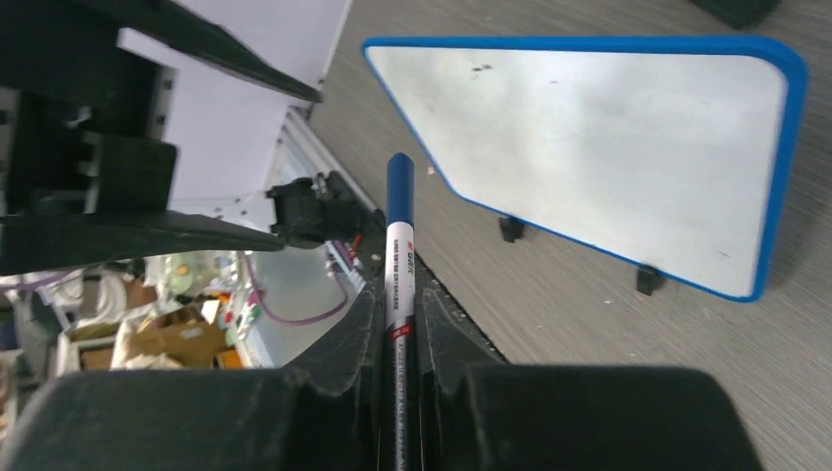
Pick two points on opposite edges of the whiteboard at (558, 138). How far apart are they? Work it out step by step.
Physical size: about 28.9 cm
Endpoints: (398, 107), (784, 184)
Apparent size = sqrt((784 - 398)^2 + (184 - 107)^2) = 394 px
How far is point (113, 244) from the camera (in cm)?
18.9
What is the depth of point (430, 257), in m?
0.557
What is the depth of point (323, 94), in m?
0.741
